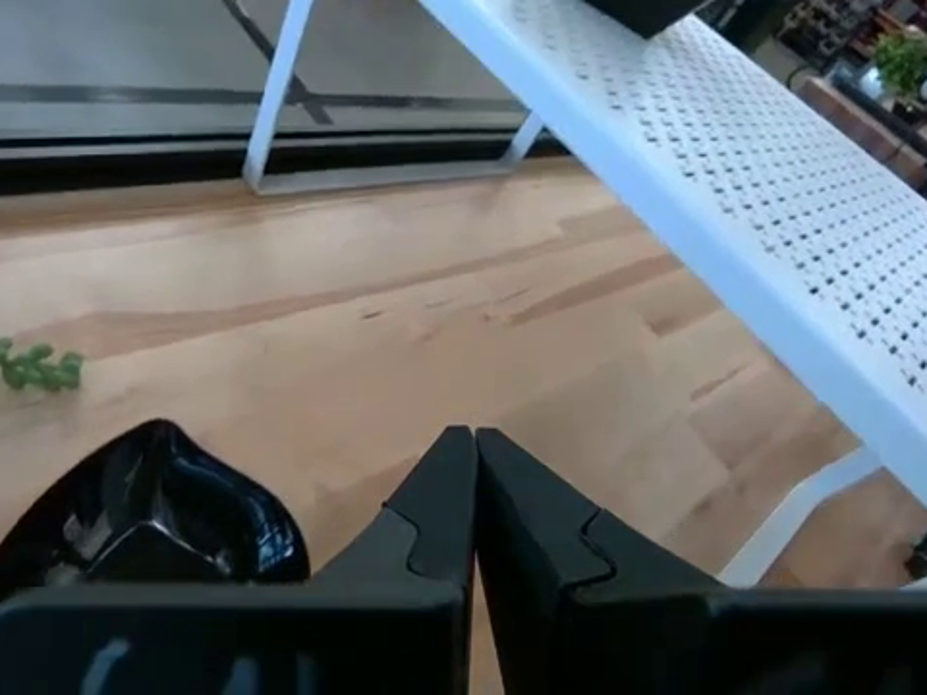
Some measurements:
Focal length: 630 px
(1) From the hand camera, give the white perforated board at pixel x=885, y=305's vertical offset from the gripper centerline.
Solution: 0.6 centimetres up
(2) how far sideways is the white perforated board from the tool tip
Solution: 12.7 centimetres right
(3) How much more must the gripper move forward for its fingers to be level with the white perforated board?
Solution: 8.2 centimetres
